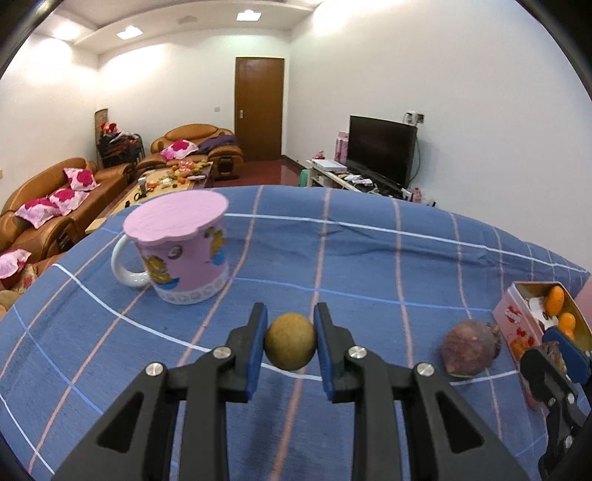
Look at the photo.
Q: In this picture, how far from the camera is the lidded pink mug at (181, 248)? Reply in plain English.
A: 16.4 cm or so.
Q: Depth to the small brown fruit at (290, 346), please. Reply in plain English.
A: 9.8 cm, roughly.
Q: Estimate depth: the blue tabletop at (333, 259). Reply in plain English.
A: The depth is 25.1 cm.
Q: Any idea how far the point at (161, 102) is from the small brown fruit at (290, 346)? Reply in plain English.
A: The distance is about 436.7 cm.
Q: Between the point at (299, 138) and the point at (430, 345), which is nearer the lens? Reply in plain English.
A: The point at (430, 345) is nearer the lens.
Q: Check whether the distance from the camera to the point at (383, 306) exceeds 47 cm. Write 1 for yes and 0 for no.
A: 0
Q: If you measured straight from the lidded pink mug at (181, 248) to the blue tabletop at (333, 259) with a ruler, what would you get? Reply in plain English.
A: Approximately 16.0 cm.
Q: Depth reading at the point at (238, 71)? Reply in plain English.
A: 296.5 cm, roughly.
